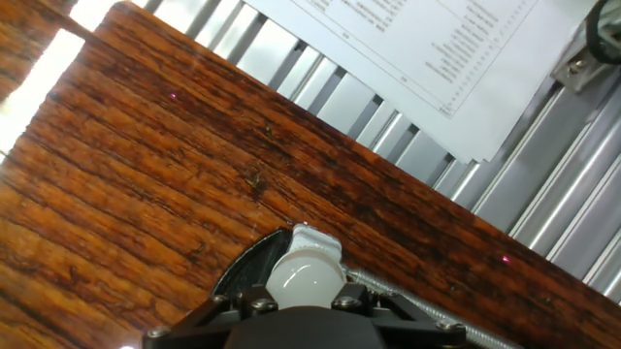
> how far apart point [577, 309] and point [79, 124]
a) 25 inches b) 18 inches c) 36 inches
b
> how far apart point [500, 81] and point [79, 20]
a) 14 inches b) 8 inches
a
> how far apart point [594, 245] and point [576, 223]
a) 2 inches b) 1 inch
b
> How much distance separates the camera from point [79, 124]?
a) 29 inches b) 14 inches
b
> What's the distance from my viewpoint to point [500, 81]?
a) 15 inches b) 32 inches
a
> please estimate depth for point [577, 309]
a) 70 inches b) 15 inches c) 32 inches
b
